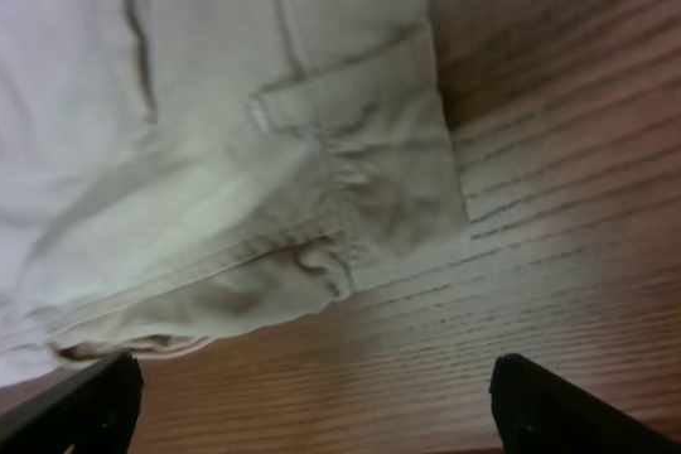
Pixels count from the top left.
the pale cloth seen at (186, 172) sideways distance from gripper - Left: 51 mm
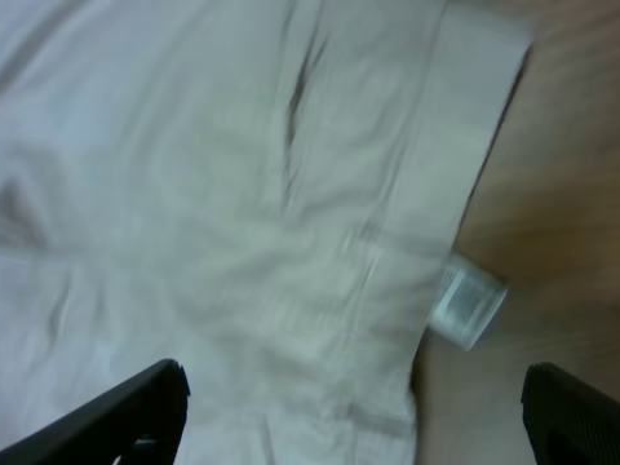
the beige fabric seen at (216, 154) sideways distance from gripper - Left: 89 mm
